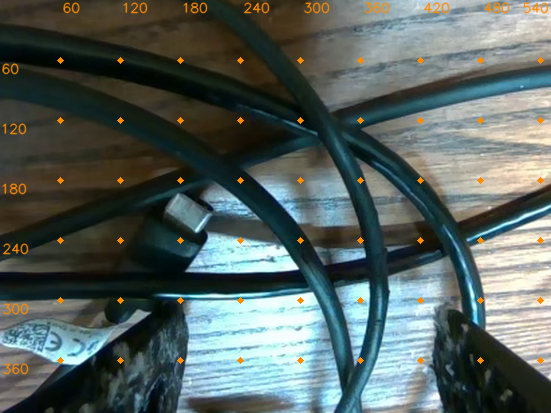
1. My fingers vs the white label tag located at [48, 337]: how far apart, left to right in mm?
The TCP must translate sideways to align with the white label tag located at [48, 337], by 50 mm left.
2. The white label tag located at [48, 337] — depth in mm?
The range from the camera to the white label tag located at [48, 337] is 82 mm.
